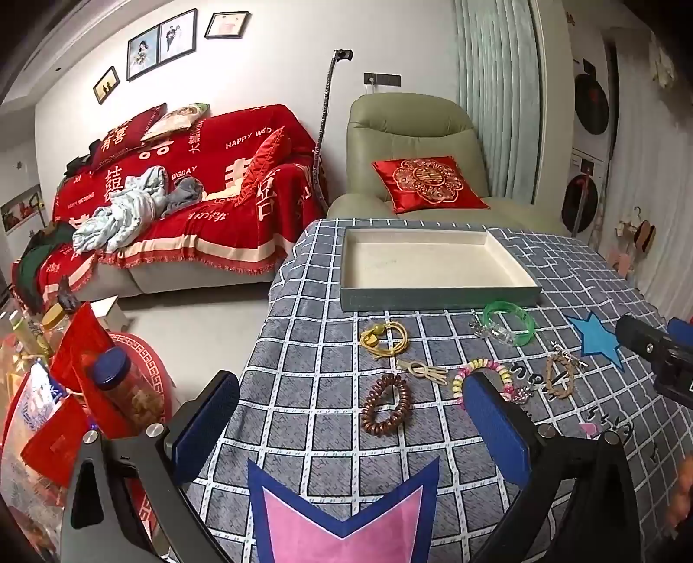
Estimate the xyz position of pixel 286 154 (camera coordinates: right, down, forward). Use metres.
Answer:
(-0.297, -0.668, 1.114)

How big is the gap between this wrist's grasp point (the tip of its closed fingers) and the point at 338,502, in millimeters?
120

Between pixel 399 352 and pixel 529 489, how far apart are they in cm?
23.7

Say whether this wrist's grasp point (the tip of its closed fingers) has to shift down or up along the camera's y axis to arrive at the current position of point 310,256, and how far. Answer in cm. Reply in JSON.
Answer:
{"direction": "up", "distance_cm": 10.3}

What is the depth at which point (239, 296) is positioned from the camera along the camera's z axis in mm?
1306

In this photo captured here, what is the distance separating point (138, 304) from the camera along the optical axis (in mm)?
1265

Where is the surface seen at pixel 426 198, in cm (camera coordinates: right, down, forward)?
(30.0, -38.1, 97.1)

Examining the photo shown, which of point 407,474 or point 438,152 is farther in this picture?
point 438,152

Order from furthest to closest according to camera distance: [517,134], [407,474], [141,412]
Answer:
1. [517,134]
2. [141,412]
3. [407,474]

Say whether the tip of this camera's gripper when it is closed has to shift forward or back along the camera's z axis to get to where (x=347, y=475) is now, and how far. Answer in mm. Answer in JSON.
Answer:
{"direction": "forward", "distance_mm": 43}

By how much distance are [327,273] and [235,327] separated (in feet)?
2.90

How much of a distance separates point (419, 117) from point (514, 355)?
4.491 feet

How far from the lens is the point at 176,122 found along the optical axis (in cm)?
114.0

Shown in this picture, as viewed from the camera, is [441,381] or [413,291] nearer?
[441,381]

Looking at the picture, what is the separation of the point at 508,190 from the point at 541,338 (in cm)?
126.8

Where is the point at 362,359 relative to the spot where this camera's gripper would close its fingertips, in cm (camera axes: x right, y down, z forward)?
(1.3, 3.1, 14.4)

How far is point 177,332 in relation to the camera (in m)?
1.10

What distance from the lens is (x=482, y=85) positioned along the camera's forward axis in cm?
107.6

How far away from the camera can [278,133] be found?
0.95m

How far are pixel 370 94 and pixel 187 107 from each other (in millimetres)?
1202

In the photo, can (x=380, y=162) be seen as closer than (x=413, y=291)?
No

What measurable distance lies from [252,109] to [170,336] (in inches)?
54.34

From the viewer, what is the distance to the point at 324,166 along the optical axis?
1.66 m

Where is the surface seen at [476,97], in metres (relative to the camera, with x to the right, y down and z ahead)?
(0.788, -1.237, 1.186)

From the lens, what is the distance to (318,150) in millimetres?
873

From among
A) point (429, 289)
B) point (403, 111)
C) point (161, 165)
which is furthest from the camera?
point (161, 165)

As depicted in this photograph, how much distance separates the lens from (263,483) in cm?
16.5
